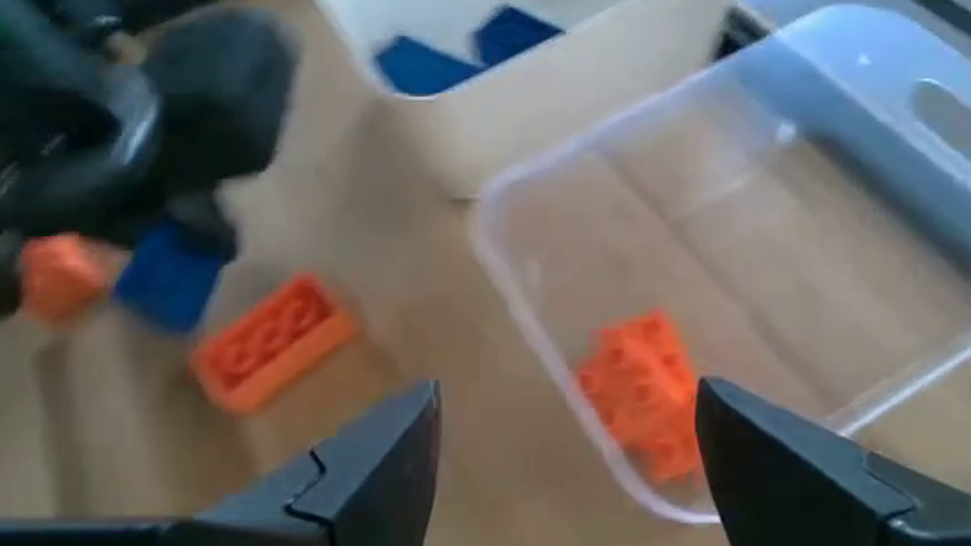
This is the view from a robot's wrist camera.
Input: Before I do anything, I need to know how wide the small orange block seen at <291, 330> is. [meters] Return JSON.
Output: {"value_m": 0.037}
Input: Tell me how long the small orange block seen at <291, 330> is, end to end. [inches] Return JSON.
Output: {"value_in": 2.6}
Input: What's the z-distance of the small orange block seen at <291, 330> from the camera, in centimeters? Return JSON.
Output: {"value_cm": 26.7}
